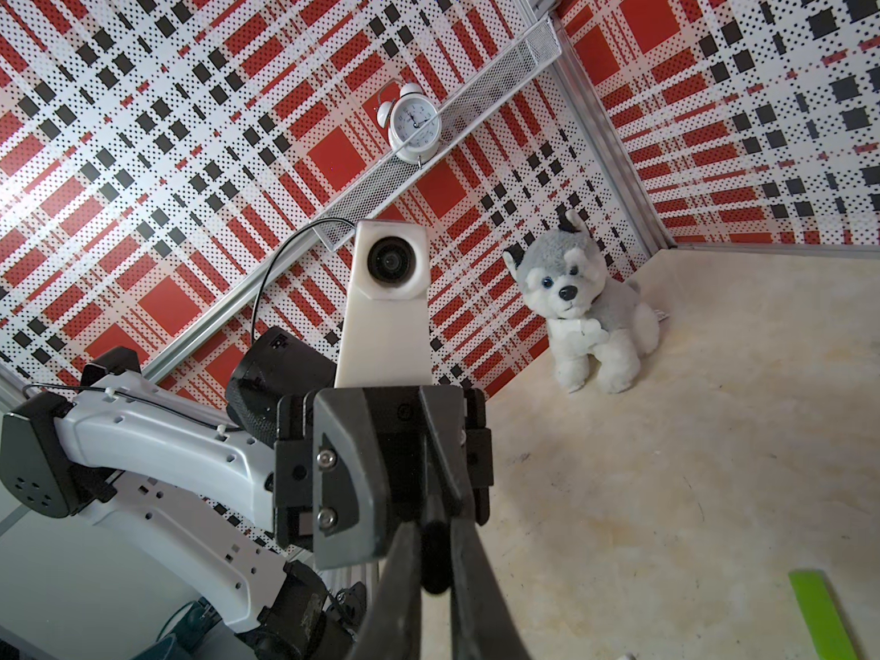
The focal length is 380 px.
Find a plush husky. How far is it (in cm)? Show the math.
Location: (601, 321)
Opposite edges: (537, 238), (630, 385)
Apparent span = √((630 − 537)² + (385 − 238)²) = 174 px
Physical span ≈ 22.0 cm
Depth = focal length × physical span / apparent span = 380 × 22.0 / 174 = 48.0 cm
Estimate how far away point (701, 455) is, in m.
0.387
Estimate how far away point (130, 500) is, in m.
0.348
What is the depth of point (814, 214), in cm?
50.5
